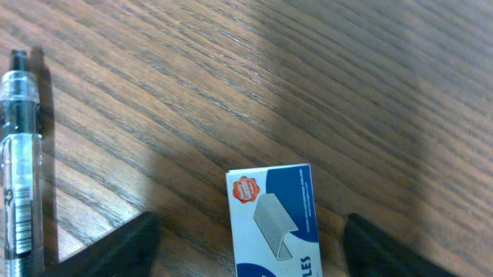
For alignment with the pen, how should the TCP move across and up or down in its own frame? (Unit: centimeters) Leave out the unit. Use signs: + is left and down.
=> +8.4, -4.6
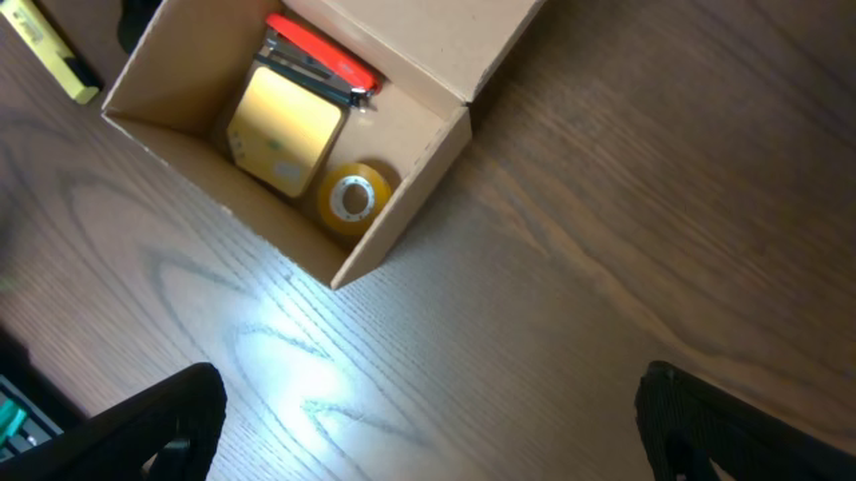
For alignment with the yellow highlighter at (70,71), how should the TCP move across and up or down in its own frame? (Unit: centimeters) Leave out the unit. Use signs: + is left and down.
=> +30.3, -4.9
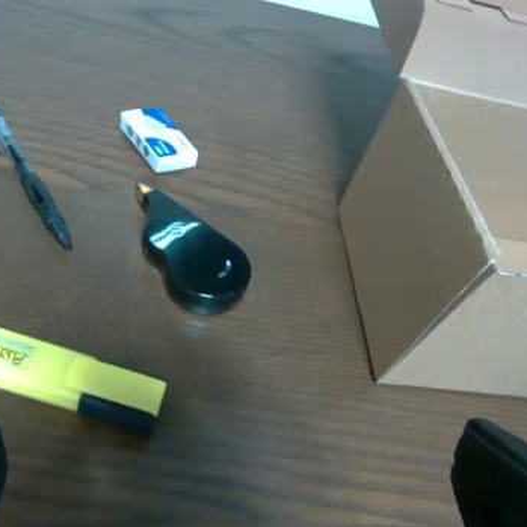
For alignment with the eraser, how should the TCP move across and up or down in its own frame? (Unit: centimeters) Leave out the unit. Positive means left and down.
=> +3.6, -0.3
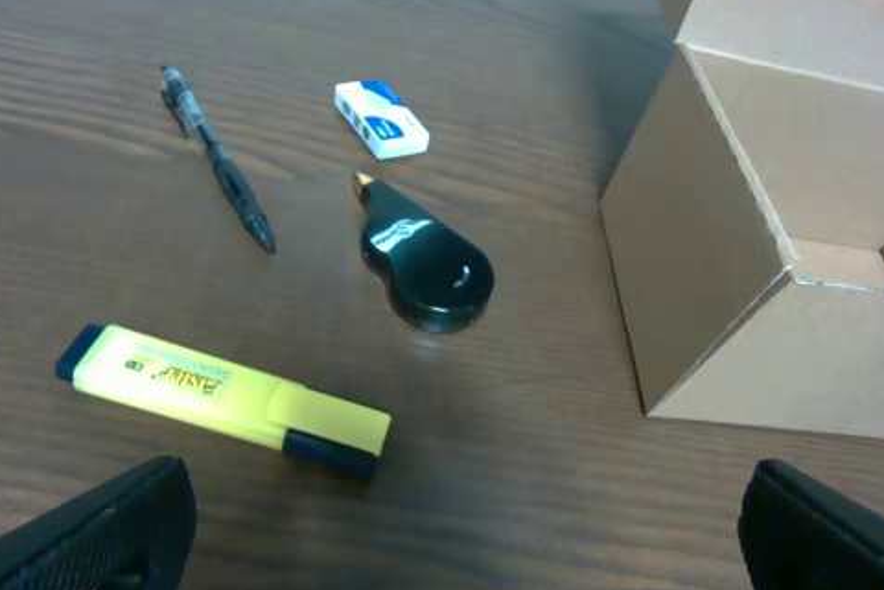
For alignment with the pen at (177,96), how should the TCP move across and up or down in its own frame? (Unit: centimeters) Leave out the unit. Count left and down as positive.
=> +14.7, -2.3
